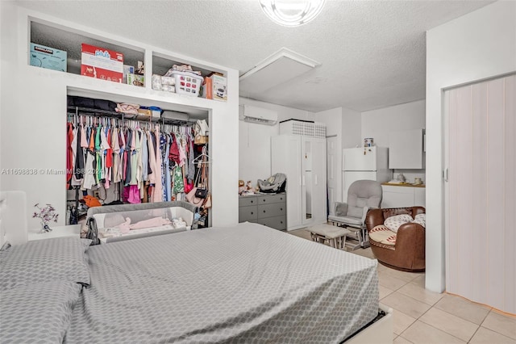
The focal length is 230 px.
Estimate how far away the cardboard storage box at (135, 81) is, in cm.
265.4
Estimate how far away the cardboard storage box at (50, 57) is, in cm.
223.4
